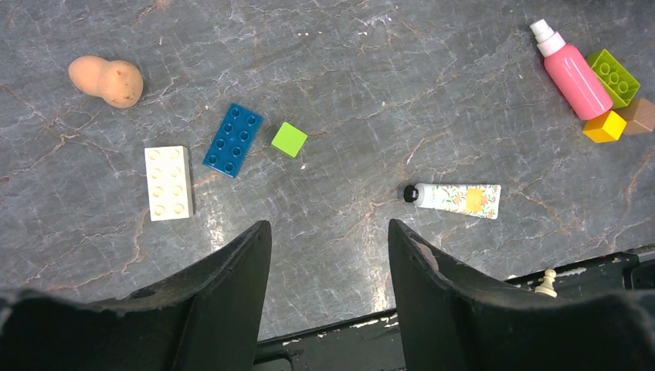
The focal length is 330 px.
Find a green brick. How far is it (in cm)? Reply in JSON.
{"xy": [290, 138], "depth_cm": 30.2}
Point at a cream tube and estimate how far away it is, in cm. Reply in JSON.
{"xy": [471, 200], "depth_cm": 35.1}
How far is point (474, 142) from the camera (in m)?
0.365
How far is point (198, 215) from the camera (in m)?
0.312
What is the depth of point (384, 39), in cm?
34.5
